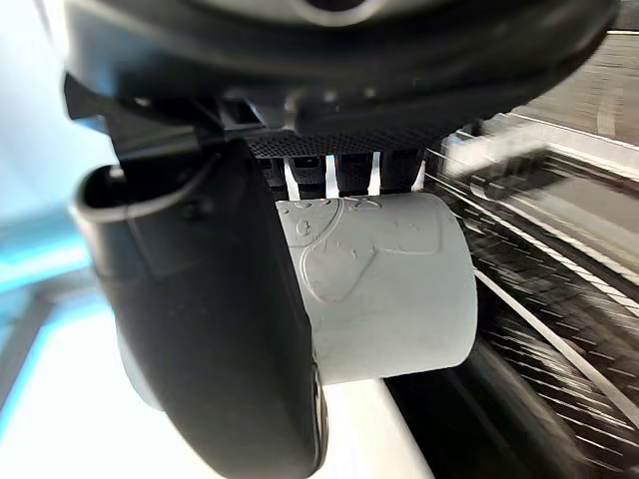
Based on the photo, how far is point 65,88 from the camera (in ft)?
0.161

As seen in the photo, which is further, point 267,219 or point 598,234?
point 598,234

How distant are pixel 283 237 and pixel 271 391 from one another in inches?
1.32

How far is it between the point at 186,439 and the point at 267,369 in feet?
0.077

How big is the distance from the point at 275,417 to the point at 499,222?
0.523 metres

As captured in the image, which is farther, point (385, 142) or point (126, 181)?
point (385, 142)

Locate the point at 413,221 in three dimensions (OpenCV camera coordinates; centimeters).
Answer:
(3.1, -0.8, 10.4)

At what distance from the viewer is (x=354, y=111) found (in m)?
0.056

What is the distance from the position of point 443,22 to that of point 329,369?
8.8 cm

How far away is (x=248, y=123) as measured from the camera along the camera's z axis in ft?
0.207

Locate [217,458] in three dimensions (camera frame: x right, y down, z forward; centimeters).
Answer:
(-2.4, 4.8, 6.8)

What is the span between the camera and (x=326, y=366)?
0.304 feet

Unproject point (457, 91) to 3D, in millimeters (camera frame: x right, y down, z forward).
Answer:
(23, -27, 52)

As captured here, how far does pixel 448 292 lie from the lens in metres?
0.095

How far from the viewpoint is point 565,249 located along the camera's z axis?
420 millimetres

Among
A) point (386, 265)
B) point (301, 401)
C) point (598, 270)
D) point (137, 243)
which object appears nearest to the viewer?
point (137, 243)

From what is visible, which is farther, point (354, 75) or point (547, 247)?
point (547, 247)

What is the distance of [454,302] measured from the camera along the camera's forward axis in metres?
0.095

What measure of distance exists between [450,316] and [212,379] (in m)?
0.072

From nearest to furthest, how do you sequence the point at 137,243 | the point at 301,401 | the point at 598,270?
the point at 137,243 → the point at 301,401 → the point at 598,270

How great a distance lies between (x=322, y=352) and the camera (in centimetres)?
9.1

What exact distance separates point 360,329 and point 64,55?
0.088 m

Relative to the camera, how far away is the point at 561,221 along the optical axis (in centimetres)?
46.3
